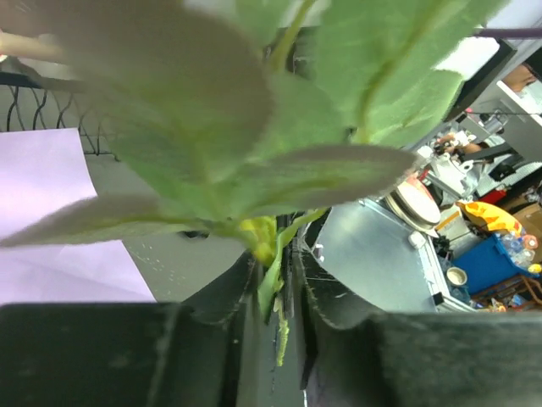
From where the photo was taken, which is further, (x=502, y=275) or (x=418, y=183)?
(x=502, y=275)

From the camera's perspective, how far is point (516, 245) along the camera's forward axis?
8.290 feet

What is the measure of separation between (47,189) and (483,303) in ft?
10.494

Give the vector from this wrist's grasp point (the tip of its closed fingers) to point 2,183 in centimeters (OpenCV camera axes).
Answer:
(-31.5, -4.3, 22.8)

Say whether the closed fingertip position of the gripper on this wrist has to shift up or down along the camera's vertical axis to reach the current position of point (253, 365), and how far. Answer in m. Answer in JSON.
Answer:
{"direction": "down", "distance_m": 0.022}

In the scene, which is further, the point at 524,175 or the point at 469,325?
the point at 524,175

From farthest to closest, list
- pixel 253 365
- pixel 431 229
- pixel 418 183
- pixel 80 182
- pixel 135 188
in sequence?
1. pixel 418 183
2. pixel 431 229
3. pixel 135 188
4. pixel 80 182
5. pixel 253 365

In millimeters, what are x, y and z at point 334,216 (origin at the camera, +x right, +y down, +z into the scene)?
(143, 30, 799)

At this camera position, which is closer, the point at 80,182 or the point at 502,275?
the point at 80,182

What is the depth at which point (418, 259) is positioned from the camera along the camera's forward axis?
35.78 inches

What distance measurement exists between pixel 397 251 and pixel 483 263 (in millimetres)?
2326

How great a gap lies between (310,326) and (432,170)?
149.4cm

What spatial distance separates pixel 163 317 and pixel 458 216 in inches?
137.41

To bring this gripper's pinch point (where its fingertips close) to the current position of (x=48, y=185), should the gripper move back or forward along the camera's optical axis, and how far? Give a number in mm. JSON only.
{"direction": "forward", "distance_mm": 267}

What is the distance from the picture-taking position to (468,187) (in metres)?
1.476

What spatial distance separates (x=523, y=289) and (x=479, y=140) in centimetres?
249.4

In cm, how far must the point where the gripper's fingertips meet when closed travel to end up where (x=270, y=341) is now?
38.6

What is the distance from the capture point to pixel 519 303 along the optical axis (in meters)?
2.781

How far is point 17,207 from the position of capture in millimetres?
390

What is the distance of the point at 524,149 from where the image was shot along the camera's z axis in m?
0.983

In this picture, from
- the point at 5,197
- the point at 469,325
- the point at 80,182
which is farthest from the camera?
the point at 80,182

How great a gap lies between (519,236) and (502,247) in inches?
5.85

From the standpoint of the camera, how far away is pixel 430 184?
55.67 inches

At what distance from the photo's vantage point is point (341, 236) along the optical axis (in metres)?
0.764

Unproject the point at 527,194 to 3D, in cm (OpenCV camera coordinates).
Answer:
(282.4, -10.7, 366.7)

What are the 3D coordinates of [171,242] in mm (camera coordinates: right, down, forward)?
(-157, 57, 500)

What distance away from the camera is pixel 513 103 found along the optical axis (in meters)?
0.866
